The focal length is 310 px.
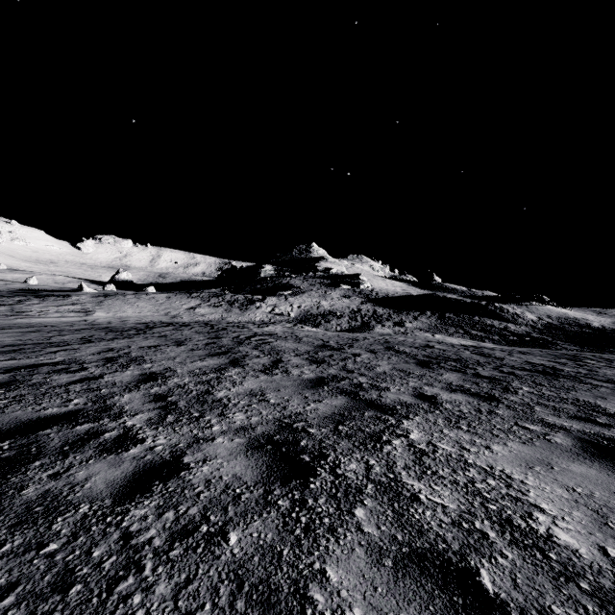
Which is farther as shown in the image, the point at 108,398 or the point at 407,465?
the point at 108,398

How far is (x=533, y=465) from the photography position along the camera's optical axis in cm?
263

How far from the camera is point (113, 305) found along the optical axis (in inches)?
1066

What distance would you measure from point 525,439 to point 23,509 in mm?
4344

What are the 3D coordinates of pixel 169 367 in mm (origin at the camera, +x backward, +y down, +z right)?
(-6773, 1323, -3037)

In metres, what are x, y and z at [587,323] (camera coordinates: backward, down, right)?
(-29.03, 1.50, 26.45)

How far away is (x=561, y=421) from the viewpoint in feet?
13.1

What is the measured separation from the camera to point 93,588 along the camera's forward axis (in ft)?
4.25

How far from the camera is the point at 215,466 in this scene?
2459mm

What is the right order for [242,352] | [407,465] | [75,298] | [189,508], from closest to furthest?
1. [189,508]
2. [407,465]
3. [242,352]
4. [75,298]

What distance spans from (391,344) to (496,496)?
11823 millimetres

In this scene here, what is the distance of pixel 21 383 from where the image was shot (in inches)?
196

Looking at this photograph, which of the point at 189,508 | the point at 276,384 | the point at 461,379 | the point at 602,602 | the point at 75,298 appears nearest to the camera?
the point at 602,602

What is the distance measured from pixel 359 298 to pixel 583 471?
42364mm

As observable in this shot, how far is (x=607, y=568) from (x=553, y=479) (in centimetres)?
104

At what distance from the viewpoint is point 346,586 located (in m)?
1.30

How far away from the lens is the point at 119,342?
1045cm

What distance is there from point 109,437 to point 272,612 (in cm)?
261

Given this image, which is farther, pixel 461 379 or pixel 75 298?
pixel 75 298

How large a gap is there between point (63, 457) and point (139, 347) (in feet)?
25.0

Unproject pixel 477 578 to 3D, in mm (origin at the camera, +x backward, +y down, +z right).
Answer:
(-1344, 1182, 741)

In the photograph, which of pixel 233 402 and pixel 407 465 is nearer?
pixel 407 465

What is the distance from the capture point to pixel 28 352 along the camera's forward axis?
311 inches
